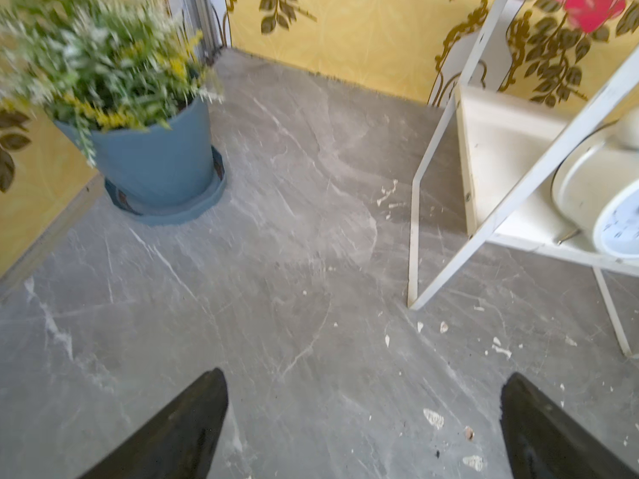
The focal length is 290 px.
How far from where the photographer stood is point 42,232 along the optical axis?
410mm

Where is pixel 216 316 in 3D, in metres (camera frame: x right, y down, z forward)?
(-0.105, 0.075, 0.325)

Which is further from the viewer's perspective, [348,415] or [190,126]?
[190,126]

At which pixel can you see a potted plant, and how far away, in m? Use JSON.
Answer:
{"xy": [144, 123], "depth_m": 0.278}

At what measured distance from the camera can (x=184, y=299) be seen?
1.089 ft

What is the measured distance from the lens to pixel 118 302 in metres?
0.328

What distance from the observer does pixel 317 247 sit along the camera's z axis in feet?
1.228

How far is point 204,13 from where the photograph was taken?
55.6 centimetres

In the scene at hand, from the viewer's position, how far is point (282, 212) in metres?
0.399

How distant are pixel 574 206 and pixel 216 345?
0.330 meters

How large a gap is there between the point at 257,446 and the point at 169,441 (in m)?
0.231

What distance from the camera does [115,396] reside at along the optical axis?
287 millimetres

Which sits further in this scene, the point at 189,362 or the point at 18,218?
the point at 18,218

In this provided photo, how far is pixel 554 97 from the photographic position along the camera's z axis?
0.507m

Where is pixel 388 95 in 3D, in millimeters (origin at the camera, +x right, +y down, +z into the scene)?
(144, -277, 561)

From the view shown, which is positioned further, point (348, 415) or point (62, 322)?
point (62, 322)

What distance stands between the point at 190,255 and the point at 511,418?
344 millimetres

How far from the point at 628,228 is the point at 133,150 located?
15.96 inches
